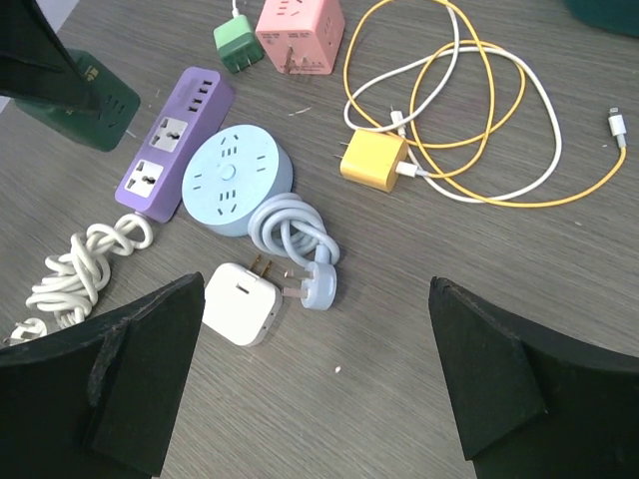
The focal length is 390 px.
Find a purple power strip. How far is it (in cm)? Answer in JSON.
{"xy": [196, 109], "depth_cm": 38.0}
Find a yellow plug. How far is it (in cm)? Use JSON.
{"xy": [371, 159], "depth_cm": 31.0}
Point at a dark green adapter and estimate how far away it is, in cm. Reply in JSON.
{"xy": [101, 130], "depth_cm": 30.5}
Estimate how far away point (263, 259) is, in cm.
34.5
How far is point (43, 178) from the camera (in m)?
0.468
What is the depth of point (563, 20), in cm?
32.3
